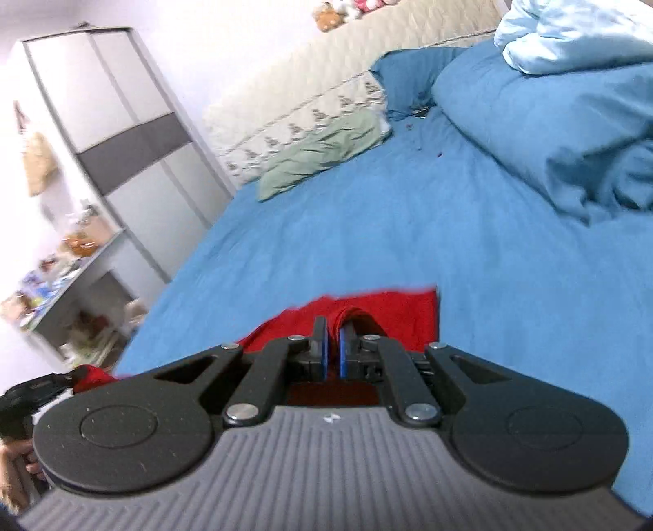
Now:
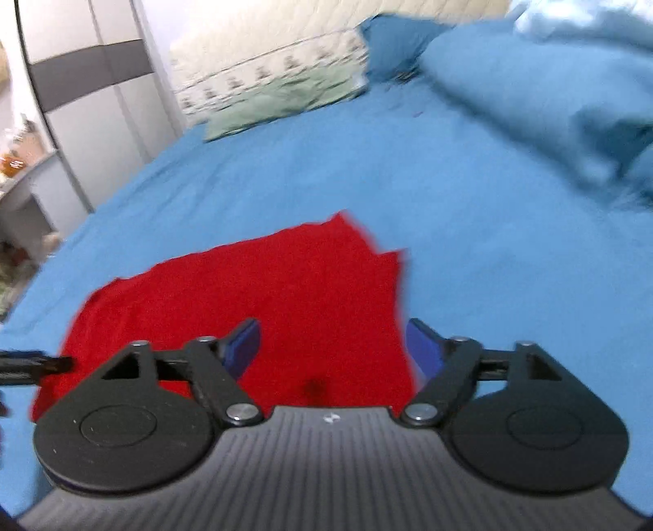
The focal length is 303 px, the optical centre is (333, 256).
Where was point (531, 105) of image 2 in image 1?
[518, 151]
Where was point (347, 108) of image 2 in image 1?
[380, 154]
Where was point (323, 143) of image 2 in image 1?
[370, 199]
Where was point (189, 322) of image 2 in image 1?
hidden
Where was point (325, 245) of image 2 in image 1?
[391, 289]
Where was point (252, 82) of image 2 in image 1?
[288, 138]
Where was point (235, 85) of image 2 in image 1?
[273, 143]
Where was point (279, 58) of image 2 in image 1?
[307, 112]
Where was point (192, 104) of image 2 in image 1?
[236, 166]
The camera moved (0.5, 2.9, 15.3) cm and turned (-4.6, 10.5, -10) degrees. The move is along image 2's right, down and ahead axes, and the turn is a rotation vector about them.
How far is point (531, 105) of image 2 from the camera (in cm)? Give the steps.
In image 1: (518, 151)
Lens distortion: too large to triangulate
Depth by eye ~ 26.6 cm
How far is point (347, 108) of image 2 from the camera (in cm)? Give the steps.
In image 1: (380, 154)
Lens distortion: too large to triangulate
Depth by eye ~ 78.7 cm
